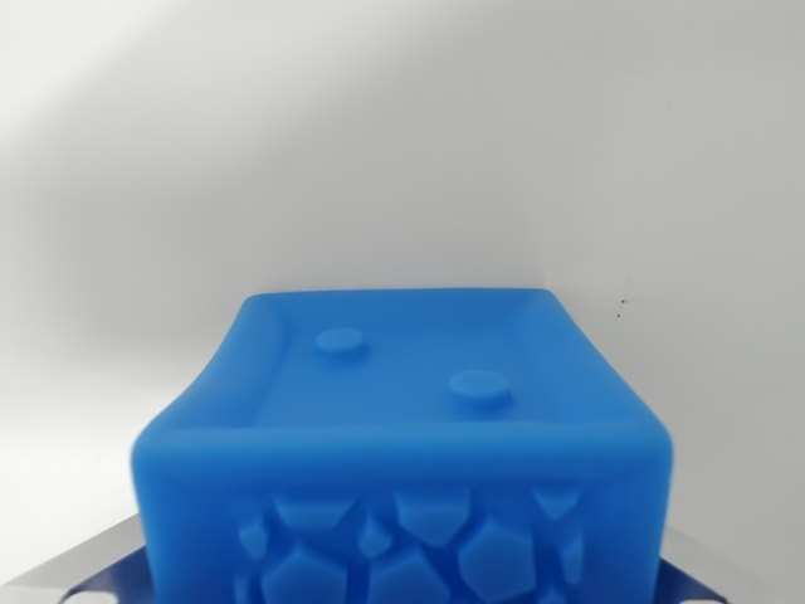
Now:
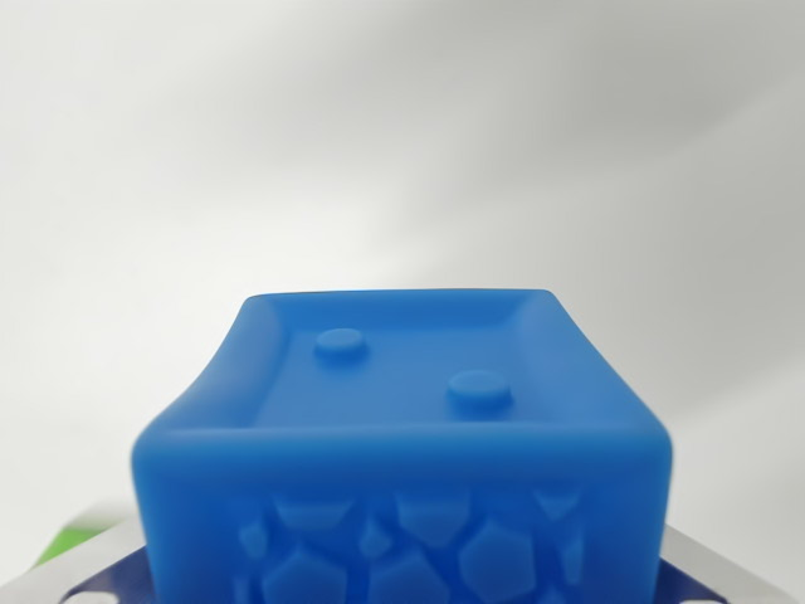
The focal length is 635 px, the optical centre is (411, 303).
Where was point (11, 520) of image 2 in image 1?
out of view
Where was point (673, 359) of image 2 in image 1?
out of view
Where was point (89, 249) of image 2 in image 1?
out of view
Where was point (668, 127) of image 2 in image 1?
out of view
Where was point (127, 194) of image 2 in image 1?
out of view
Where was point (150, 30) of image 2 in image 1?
out of view
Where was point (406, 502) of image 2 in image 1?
moved
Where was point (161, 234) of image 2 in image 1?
out of view
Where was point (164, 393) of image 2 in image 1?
out of view
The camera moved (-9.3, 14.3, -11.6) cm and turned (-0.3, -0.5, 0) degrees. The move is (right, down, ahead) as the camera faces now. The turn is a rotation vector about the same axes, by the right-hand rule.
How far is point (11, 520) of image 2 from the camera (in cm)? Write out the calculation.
Match in image 1: out of view, so can't triangulate
Estimated depth ~ 31.1 cm
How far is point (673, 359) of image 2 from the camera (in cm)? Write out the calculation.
Match in image 1: out of view, so can't triangulate
Estimated depth ~ 28.1 cm
